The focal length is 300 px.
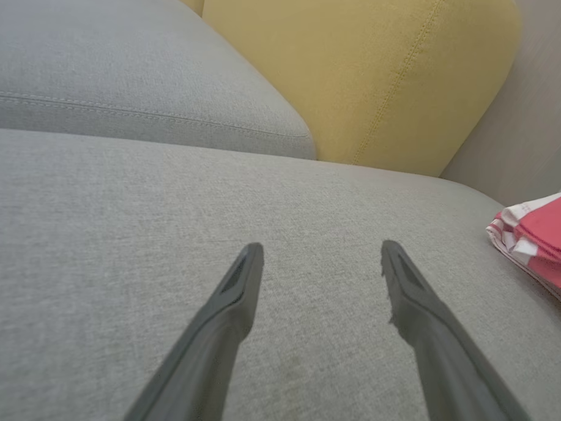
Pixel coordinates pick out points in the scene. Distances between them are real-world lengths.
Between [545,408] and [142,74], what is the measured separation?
0.517 metres

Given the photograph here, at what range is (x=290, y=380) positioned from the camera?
0.116 meters

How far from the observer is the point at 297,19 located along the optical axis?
67.1cm

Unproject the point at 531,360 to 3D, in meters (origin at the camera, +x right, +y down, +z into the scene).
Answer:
(0.162, 0.097, 0.165)

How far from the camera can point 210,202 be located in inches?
7.90

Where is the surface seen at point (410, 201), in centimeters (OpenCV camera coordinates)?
(14.4, -1.1, 31.9)

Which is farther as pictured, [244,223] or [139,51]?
[139,51]

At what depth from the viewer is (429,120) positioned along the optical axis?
52.0cm

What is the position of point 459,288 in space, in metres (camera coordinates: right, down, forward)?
(0.130, 0.057, 0.201)

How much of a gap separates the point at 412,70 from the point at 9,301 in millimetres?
523

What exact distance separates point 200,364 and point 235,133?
0.415 m

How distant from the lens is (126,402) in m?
0.097

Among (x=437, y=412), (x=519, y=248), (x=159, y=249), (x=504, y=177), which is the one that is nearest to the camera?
(x=437, y=412)

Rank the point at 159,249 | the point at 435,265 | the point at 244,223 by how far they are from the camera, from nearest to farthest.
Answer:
the point at 159,249
the point at 244,223
the point at 435,265

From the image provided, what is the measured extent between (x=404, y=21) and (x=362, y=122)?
0.161 metres

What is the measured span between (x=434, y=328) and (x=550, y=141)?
0.673 m

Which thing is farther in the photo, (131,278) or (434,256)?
(434,256)

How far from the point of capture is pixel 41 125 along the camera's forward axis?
340mm

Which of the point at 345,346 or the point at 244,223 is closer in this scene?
the point at 345,346

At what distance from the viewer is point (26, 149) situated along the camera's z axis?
206mm

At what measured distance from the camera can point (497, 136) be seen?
588 mm

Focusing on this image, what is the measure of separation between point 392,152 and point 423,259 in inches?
14.61

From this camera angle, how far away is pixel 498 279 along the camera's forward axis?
0.760 ft
